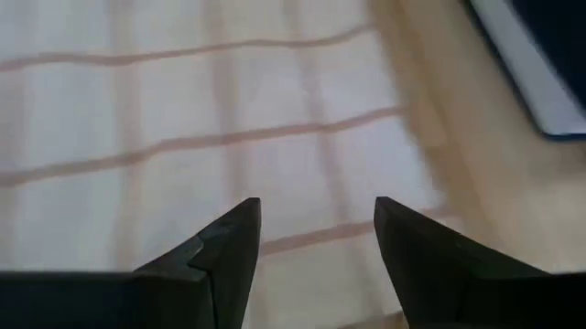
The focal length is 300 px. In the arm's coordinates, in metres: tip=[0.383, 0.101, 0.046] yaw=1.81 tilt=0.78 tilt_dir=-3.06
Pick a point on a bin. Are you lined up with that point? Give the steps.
Bin: pixel (549, 55)
Going straight down, the gripper lands at: (296, 240)
Gap right in the picture: about 0.179 m
Gap up in the picture: about 0.130 m
Picture right, in the arm's axes = (cos(yaw), sin(yaw)) = (cos(1.81), sin(1.81)) = (-0.237, 0.972)
Picture up, in the arm's axes = (-sin(yaw), cos(yaw)) = (-0.972, -0.237)
Move = gap right * picture right + gap up * picture up = 0.179 * (-0.237, 0.972) + 0.130 * (-0.972, -0.237) = (-0.169, 0.143) m
New position = tip + move = (0.383, 0.101) + (-0.169, 0.143) = (0.214, 0.244) m
Distance to move = sqrt((-0.169)^2 + 0.143^2) = 0.221 m
Lined up (within 0.02 m)? 0.221 >= 0.02, so no
